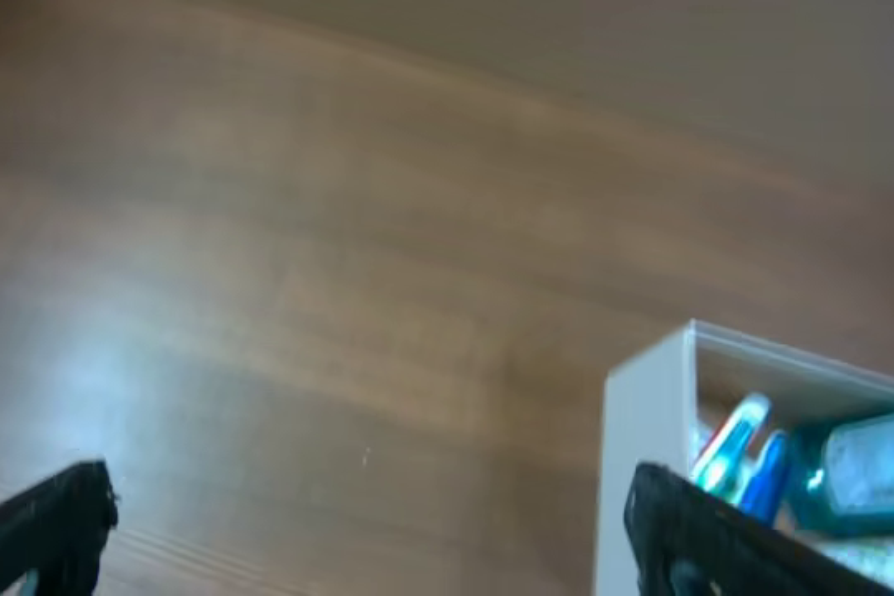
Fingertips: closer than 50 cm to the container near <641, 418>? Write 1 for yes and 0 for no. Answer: 1
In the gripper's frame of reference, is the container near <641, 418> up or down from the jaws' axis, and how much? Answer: 16.0 cm down
